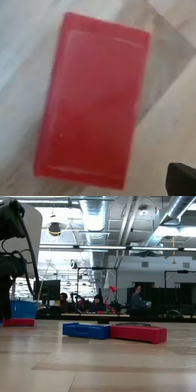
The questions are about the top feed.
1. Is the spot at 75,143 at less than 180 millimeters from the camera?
yes
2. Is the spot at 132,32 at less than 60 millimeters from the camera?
no
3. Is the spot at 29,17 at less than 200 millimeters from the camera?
yes
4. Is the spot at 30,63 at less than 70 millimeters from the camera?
no
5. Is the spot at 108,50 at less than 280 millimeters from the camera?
yes
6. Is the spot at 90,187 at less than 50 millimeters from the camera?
no
